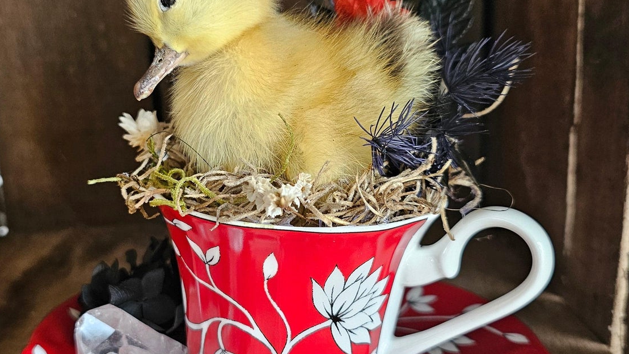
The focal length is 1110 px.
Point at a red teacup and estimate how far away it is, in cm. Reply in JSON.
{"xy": [323, 303], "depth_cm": 30.4}
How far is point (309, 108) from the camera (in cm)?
29.7
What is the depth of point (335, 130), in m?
0.30
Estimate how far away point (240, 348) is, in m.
0.32
